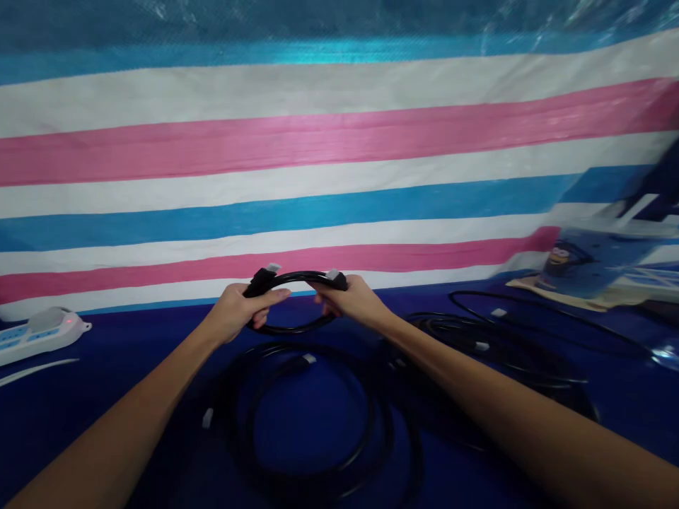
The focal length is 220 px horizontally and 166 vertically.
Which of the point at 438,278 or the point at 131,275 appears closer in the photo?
the point at 131,275

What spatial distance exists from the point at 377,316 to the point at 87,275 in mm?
499

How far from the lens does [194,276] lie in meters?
0.38

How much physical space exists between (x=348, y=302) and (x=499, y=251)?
378 mm

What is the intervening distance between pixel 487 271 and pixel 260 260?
1.464 ft

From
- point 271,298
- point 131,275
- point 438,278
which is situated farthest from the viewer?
point 438,278

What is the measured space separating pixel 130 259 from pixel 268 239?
251mm

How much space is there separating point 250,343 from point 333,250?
0.821 feet

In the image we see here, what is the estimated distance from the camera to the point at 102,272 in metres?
0.30

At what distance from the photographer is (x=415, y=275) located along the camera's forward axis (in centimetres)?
50.0

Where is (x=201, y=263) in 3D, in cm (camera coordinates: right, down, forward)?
(-25.1, 2.2, 36.3)

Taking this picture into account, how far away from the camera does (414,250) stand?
0.47 meters

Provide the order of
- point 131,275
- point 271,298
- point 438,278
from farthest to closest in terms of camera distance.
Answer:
point 438,278, point 131,275, point 271,298

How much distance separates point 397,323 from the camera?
0.28 m

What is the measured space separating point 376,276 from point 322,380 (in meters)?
0.27

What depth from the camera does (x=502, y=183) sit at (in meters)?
0.44

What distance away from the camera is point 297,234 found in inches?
15.25

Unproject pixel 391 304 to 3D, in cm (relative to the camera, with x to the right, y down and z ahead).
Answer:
(10.5, 14.4, 54.8)

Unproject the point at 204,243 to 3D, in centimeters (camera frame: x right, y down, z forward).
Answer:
(-22.6, -2.5, 33.6)

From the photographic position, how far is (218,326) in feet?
0.68

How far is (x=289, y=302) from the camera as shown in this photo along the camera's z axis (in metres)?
0.42
